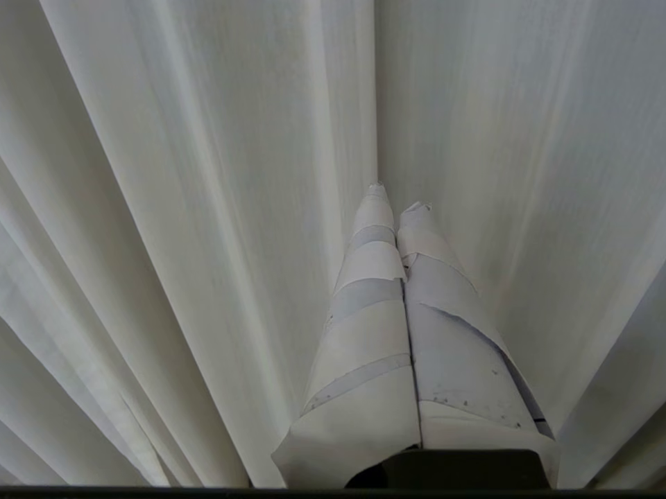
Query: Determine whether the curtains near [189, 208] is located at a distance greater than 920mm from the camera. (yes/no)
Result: No.
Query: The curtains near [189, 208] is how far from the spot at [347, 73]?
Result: Estimated: 21cm.
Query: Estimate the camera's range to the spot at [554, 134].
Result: 35cm or so.
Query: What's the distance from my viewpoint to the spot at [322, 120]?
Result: Roughly 37cm.
